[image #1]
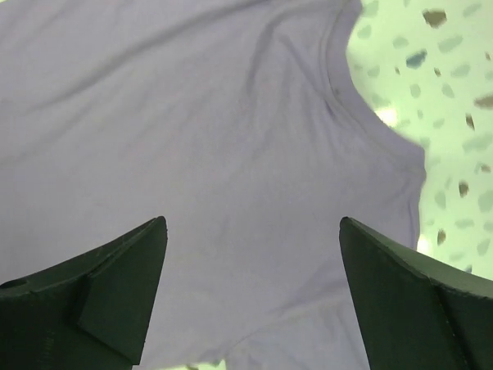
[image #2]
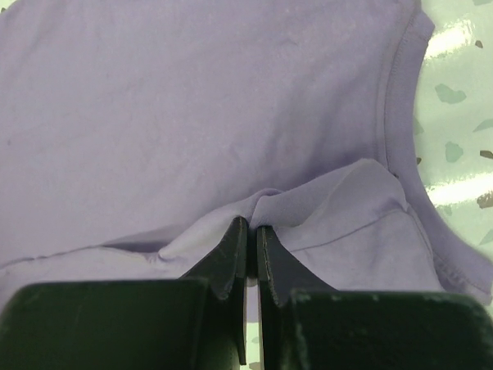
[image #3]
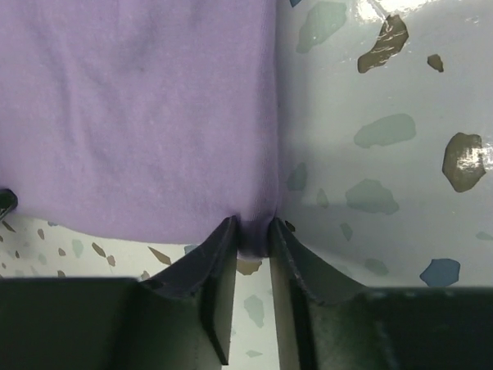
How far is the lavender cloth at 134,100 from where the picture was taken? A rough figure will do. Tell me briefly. Looks like 152 millimetres.
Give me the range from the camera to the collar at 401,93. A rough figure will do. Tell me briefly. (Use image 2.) That's 209 millimetres.
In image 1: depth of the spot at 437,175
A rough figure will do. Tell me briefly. It's about 290 millimetres away.
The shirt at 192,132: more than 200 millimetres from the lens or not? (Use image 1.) Yep
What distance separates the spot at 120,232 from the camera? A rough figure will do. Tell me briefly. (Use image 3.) About 189 millimetres.
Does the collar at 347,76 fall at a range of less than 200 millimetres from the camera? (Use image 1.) Nope
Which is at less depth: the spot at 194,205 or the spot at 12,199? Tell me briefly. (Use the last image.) The spot at 194,205 is in front.
